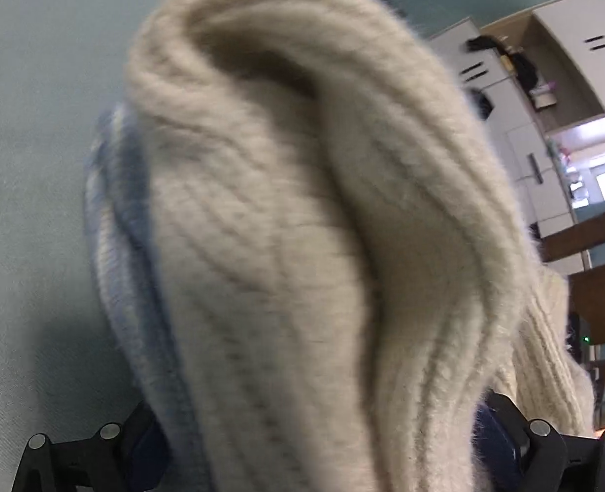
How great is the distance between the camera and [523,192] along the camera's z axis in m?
1.08

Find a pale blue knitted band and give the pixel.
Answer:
[122, 281]

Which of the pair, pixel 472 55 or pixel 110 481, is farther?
pixel 472 55

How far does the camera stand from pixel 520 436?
53 mm

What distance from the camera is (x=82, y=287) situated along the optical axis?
86 millimetres

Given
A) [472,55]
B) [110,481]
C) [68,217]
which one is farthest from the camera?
[472,55]

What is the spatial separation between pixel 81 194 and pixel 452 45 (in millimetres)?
2094

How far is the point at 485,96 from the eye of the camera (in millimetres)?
1111

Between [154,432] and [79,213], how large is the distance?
81mm

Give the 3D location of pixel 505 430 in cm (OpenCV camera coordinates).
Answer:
(5.6, 5.0, 5.8)

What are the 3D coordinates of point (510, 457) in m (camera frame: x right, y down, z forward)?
(0.055, 0.055, 0.051)

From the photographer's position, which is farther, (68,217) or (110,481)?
(68,217)

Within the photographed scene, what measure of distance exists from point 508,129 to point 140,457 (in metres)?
1.65

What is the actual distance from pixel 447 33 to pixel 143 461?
2229mm

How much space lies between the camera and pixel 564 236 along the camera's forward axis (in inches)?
23.26

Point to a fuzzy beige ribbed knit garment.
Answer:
(300, 242)

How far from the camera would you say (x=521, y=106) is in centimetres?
109.8

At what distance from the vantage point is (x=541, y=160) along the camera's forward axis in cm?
101.0

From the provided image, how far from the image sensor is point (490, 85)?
1.24 metres
